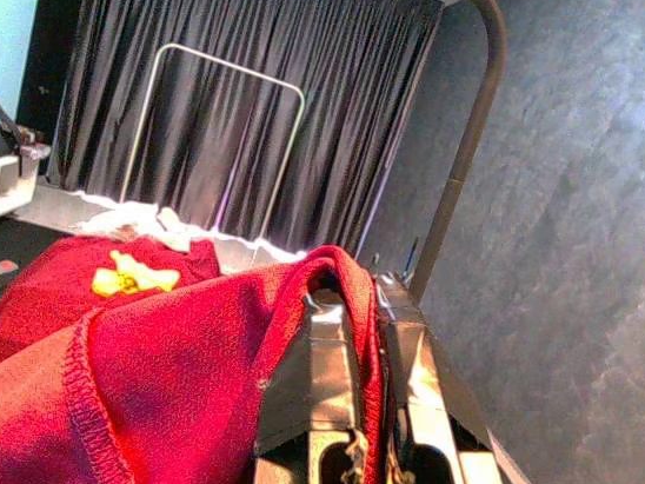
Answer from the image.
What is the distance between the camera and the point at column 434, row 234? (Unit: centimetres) 60.8 centimetres
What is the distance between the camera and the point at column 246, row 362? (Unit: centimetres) 9.6 centimetres
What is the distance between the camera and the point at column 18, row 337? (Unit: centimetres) 110.3 centimetres
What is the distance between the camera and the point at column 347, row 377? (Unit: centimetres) 6.9 centimetres
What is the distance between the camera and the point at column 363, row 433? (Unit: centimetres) 6.6 centimetres
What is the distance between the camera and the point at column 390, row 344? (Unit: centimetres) 7.8 centimetres
